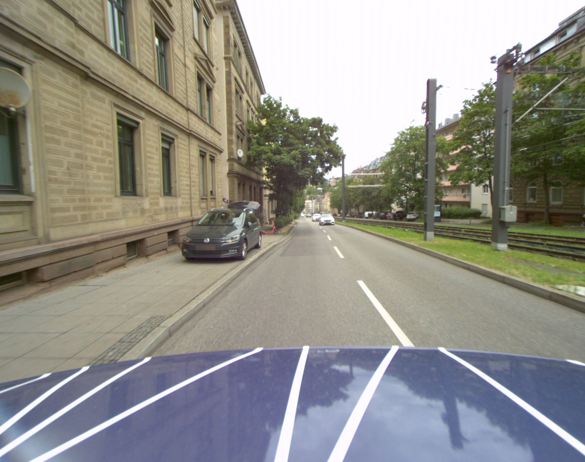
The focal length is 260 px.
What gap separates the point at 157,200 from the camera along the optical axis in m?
8.75

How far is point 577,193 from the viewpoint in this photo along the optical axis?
2136 centimetres

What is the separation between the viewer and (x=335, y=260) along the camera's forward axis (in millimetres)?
9559

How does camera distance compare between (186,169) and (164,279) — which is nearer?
(164,279)

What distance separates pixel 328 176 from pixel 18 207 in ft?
72.3

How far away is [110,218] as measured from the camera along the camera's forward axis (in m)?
6.70

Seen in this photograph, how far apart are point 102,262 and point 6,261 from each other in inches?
79.1

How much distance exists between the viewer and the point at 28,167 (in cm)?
467

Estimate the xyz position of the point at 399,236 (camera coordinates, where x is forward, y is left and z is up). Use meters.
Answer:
(15.12, -6.30, -0.31)

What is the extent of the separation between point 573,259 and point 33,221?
13.7 m

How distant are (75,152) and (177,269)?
3653 mm

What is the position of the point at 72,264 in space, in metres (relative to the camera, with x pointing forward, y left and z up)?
(5.55, 4.36, -0.65)

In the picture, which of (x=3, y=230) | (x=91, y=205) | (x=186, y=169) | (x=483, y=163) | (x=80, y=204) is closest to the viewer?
(x=3, y=230)

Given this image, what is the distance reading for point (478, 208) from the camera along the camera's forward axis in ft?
120

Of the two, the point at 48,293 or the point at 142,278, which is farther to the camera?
the point at 142,278

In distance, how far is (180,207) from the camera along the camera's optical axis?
34.1ft

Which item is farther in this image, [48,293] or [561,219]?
[561,219]

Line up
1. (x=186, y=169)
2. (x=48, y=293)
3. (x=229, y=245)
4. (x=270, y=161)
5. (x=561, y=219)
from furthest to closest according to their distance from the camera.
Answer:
(x=561, y=219) → (x=270, y=161) → (x=186, y=169) → (x=229, y=245) → (x=48, y=293)

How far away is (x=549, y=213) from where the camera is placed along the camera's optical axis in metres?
20.7

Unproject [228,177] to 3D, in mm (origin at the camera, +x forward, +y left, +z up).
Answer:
(18151, 4347, 3708)

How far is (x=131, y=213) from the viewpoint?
7.47 metres

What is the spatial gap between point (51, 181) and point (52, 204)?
1.41ft

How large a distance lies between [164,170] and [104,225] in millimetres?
3185
